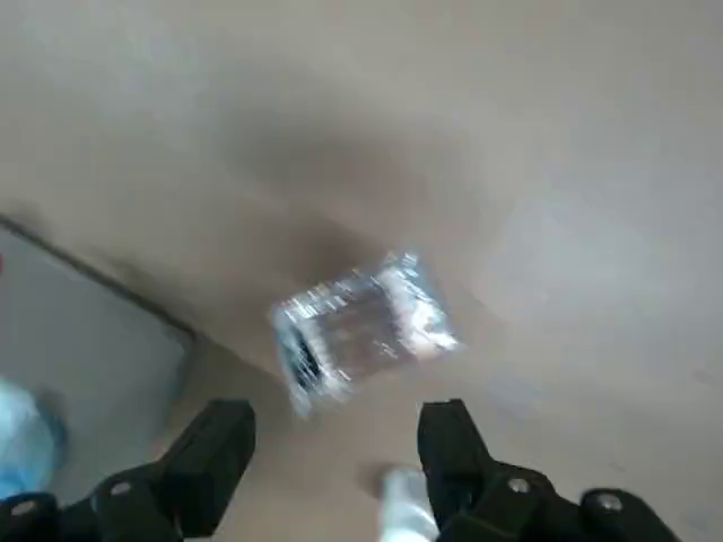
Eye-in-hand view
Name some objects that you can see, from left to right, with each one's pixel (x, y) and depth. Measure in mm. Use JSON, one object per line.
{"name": "clear plastic packet", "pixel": [332, 335], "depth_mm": 292}
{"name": "white cylindrical bottle", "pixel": [407, 515], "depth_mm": 256}

